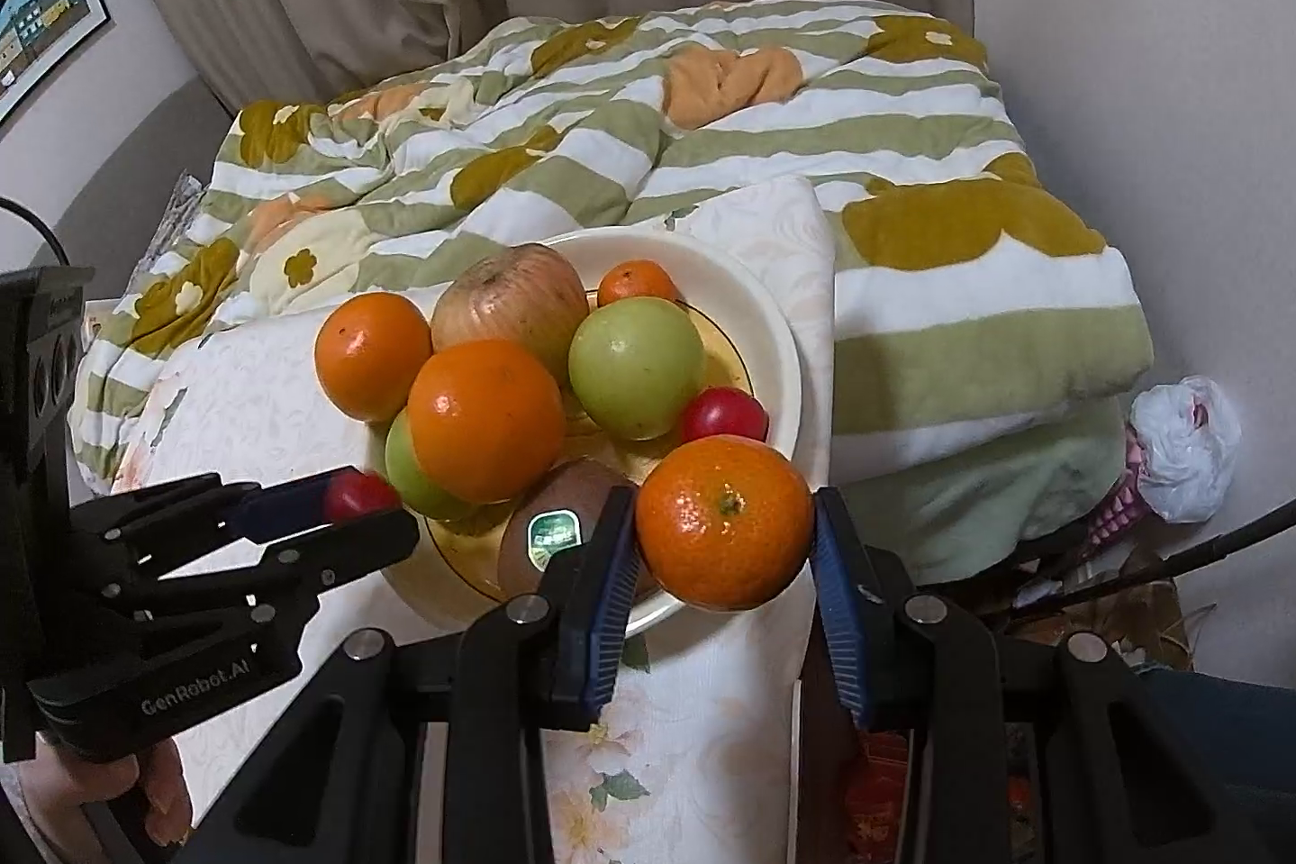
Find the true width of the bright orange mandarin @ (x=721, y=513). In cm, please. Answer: To fit around the bright orange mandarin @ (x=721, y=513), the fingers should spread 3.5 centimeters.
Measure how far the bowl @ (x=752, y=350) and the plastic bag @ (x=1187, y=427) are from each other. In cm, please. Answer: The bowl @ (x=752, y=350) and the plastic bag @ (x=1187, y=427) sit about 52.6 centimeters from each other.
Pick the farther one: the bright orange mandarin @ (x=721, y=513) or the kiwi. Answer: Of the pair the bright orange mandarin @ (x=721, y=513) and the kiwi, the one farther out is the kiwi.
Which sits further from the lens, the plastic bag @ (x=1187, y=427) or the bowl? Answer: For the bowl versus the plastic bag @ (x=1187, y=427), the deeper object is the plastic bag.
